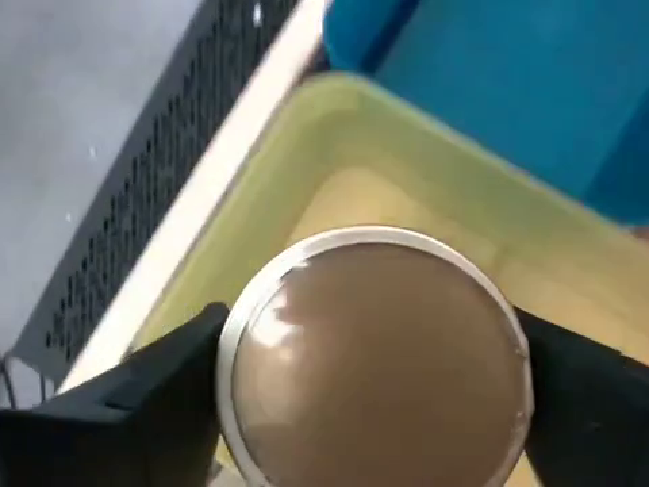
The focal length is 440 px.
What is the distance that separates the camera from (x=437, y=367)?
88mm

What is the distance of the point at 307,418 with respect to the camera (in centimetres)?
8.7

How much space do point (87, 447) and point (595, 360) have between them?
2.96 inches

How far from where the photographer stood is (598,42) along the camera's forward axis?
0.678 feet

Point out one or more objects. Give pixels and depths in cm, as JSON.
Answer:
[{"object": "tan cylindrical jar", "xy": [375, 365], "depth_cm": 8.8}]

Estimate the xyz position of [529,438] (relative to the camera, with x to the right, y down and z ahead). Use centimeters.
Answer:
(4.0, 3.8, 8.5)

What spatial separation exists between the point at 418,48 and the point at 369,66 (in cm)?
2.8

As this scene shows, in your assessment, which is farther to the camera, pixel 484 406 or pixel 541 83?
pixel 541 83

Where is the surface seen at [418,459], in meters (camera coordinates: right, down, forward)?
(0.019, 0.043, 0.086)

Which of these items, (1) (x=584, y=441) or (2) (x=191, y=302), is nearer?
(1) (x=584, y=441)

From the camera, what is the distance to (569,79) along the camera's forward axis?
8.13 inches

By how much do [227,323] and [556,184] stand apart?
0.174m

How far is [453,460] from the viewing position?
0.086 meters

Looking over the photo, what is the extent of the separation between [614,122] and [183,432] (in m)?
0.221

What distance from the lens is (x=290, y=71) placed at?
0.690 feet

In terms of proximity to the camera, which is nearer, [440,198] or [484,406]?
[484,406]

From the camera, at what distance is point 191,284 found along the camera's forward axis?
0.537 feet

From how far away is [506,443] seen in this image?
8.6 cm
